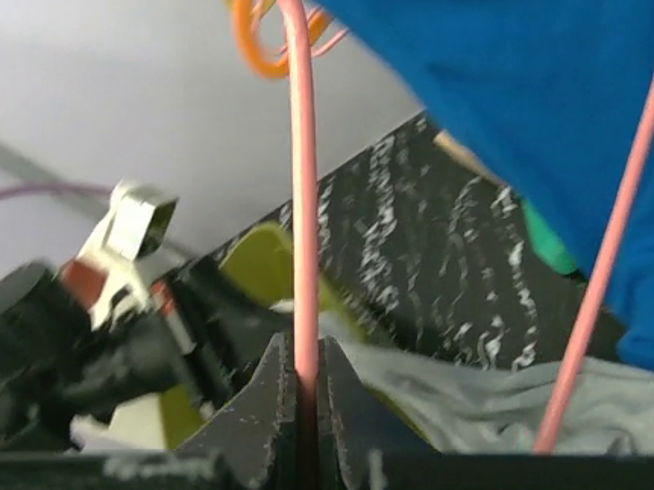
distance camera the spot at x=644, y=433 43.7 centimeters.
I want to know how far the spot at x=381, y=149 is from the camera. 98.7 centimeters.
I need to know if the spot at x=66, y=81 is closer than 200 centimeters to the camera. Yep.
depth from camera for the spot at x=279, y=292 84.8 centimeters.
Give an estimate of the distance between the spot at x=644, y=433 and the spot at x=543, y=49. 28.7 centimeters.
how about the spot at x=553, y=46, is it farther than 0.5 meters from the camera Nope.
